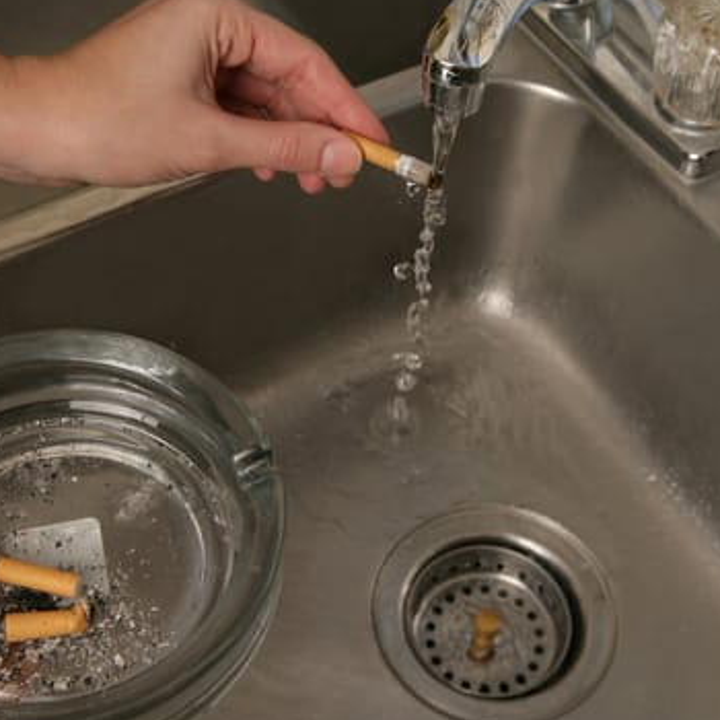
The cigarette butt located at (27, 574) has a depth from the camera of 79.7 cm.
In the real scene, the drain strainer basket located at (494, 616) and the cigarette butt located at (27, 574) are separated by 21.1 cm, point to point.
From the viewpoint of this photo, the surface at (40, 622) is 78.4 cm away.
Straight-line distance, the surface at (163, 212) to the surface at (457, 184): 16.0 cm.
